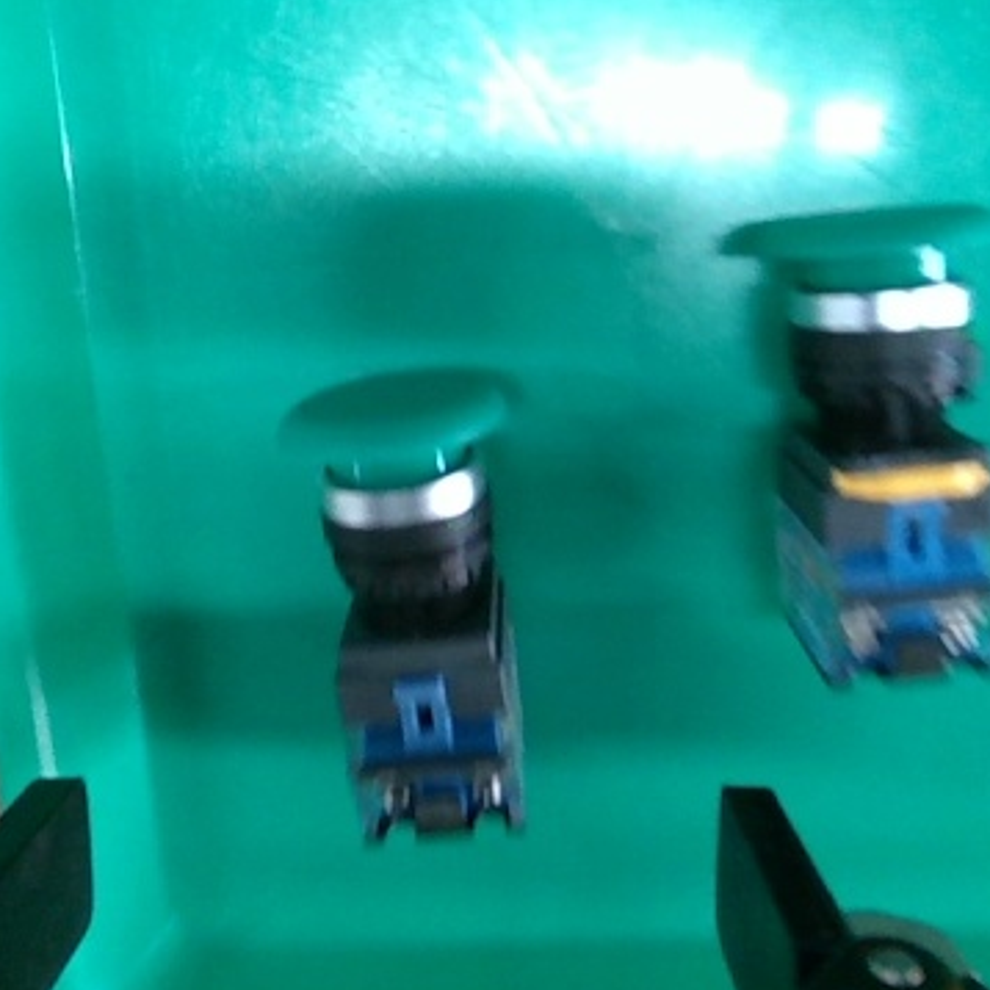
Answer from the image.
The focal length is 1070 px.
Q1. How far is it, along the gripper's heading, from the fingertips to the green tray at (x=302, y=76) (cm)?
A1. Something like 4.5 cm.

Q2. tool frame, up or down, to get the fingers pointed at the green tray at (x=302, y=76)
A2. Go up.

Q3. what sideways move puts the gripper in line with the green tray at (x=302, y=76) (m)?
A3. 0.022 m left, approximately.

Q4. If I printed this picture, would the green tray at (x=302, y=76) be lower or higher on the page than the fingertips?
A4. The green tray at (x=302, y=76) is higher in the picture.

